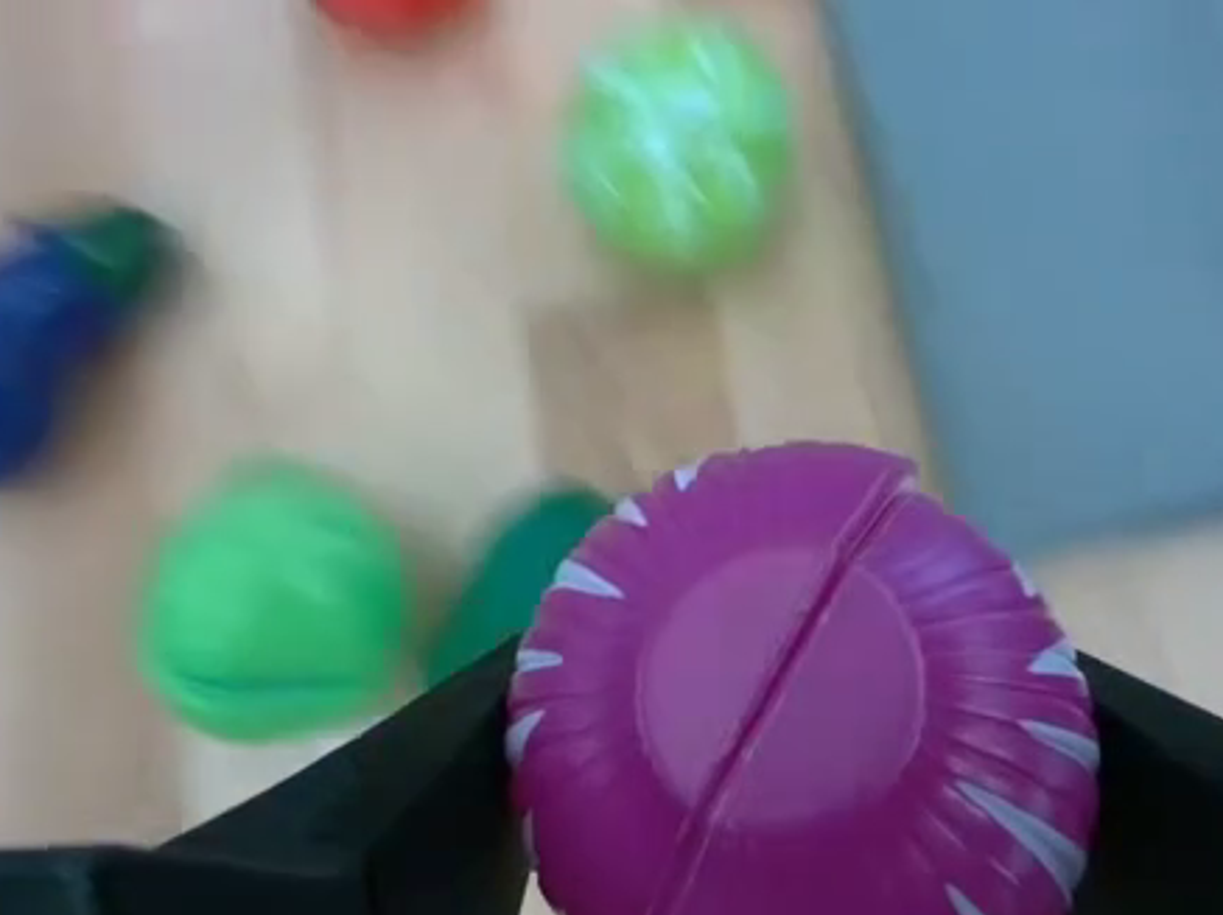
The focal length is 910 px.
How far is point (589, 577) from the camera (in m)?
0.082
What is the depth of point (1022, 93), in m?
0.218
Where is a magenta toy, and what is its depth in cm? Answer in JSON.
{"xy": [801, 740], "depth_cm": 7.1}
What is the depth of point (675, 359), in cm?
21.8
